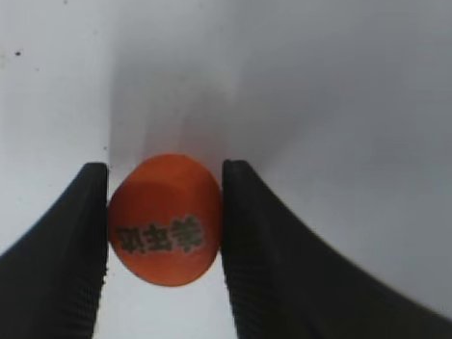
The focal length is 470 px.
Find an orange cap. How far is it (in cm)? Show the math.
Location: (165, 219)
Edge pixels: (164, 154), (164, 286)
Apparent size = 286 - 154 = 132 px
True size ≈ 3.2 cm
Distance = focal length × true size / apparent size = 470 × 3.2 / 132 = 11.4 cm
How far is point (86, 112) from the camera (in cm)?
13.0
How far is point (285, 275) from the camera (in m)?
0.072
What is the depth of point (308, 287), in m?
0.068
